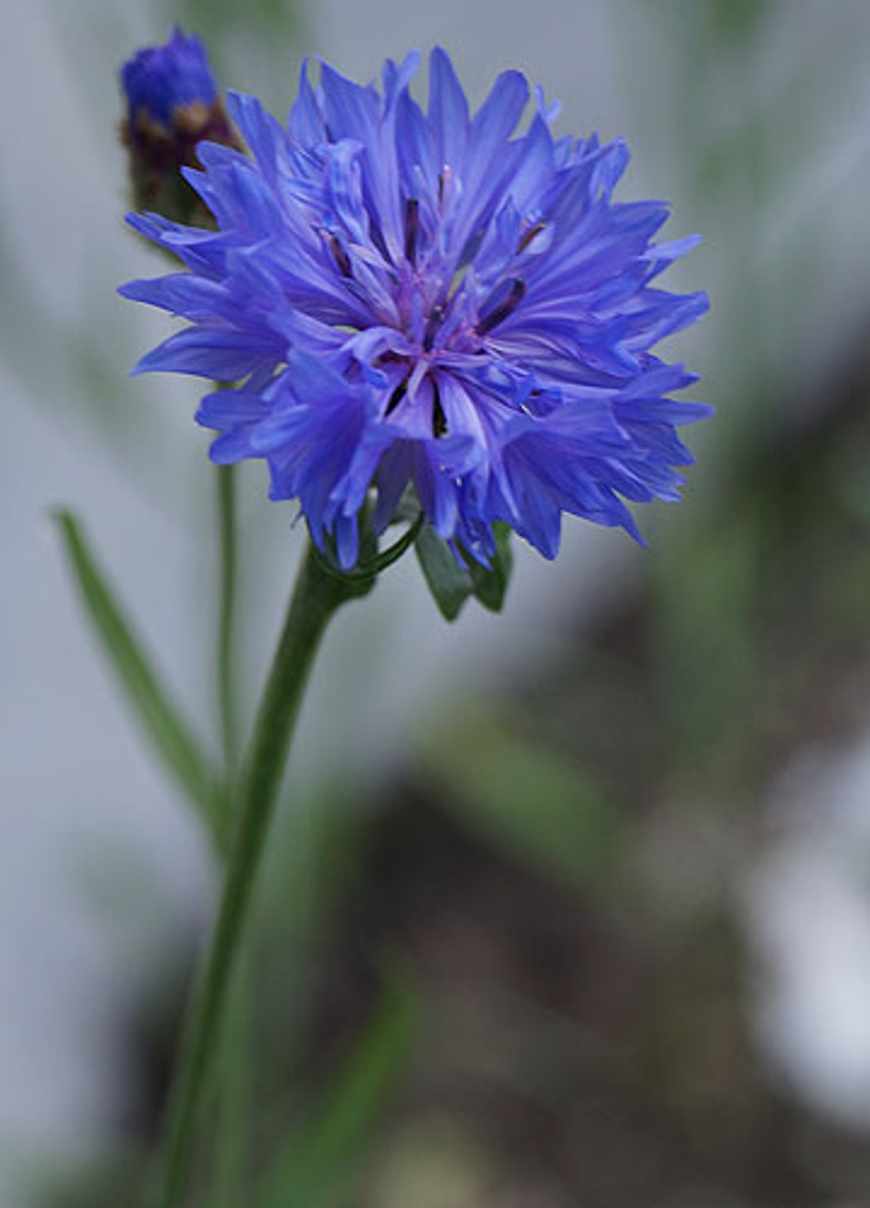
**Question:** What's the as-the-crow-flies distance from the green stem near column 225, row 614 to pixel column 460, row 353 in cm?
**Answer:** ~4 centimeters

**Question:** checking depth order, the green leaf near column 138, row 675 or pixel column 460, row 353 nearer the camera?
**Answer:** Pixel column 460, row 353

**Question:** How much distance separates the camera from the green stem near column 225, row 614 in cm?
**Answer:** ~16 centimeters

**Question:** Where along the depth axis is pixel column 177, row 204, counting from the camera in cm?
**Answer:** ~15 centimeters

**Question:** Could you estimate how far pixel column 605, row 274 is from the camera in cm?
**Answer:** ~14 centimeters

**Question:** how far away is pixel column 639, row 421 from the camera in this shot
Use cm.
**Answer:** ~13 centimeters

